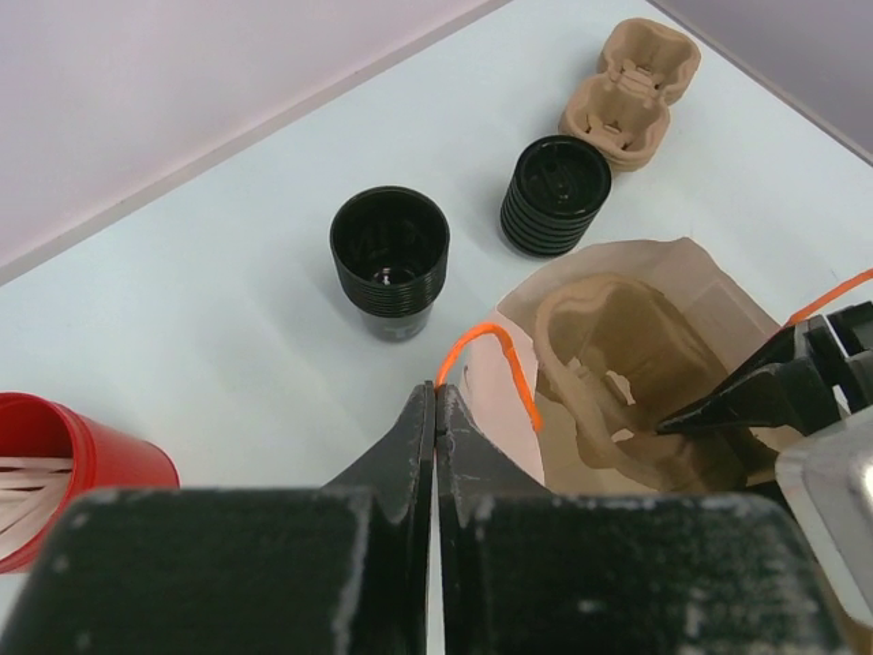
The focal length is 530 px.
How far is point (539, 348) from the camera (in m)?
0.25
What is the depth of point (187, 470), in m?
0.47
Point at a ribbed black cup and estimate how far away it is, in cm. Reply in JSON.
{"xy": [562, 178], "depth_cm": 51.9}
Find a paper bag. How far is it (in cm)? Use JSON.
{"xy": [625, 330], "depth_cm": 29.1}
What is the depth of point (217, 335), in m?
0.51
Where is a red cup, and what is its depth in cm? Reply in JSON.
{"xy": [37, 429], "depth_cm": 37.6}
